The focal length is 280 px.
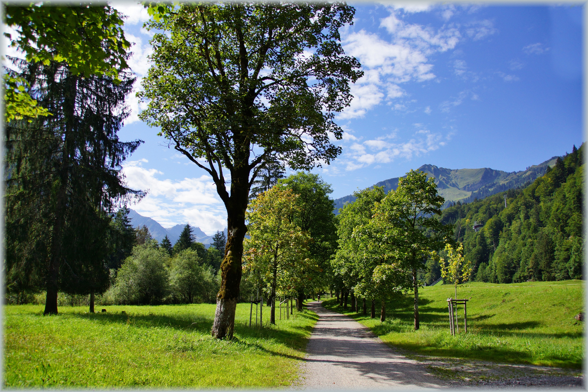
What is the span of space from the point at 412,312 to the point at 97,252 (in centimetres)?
3272

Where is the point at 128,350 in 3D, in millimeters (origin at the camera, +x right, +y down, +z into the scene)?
(-4450, 4158, 7578)

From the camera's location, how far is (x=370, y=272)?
19828mm

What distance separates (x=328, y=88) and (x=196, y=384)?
35.4 ft

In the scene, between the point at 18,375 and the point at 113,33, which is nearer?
the point at 18,375

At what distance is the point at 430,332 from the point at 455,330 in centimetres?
214

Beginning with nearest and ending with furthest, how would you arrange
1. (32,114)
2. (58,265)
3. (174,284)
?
1. (32,114)
2. (58,265)
3. (174,284)

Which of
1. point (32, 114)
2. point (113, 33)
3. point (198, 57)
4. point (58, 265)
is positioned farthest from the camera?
point (58, 265)

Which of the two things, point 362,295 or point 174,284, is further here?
point 174,284

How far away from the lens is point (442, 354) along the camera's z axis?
10188mm

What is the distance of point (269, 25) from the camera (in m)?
10.4

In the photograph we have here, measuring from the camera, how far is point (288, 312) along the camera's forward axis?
2573 centimetres

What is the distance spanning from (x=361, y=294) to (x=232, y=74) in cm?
1687

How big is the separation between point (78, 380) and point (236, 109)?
27.2ft

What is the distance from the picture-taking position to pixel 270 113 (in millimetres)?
10125

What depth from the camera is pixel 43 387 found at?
4.82 m

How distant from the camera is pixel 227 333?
10156mm

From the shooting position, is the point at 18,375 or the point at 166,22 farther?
the point at 166,22

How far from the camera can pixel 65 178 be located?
636 inches

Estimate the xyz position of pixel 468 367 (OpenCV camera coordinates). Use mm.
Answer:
(4939, 4867, 8008)

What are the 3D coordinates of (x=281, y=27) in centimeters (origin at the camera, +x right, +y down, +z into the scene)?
(-46, -638, 1070)

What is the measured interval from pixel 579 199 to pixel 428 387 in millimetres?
62118

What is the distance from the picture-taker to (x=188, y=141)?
11.3 metres
